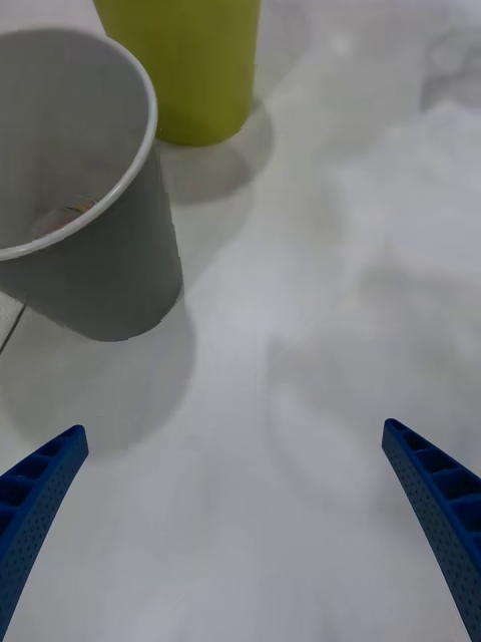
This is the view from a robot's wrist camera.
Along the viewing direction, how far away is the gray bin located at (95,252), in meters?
approx. 0.263 meters
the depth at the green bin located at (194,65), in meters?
approx. 0.425 meters
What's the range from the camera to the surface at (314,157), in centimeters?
approx. 52.1 centimeters
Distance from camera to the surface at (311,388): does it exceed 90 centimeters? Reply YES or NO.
NO
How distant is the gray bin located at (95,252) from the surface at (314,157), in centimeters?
approx. 36.7 centimeters
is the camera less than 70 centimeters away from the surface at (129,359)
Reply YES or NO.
YES
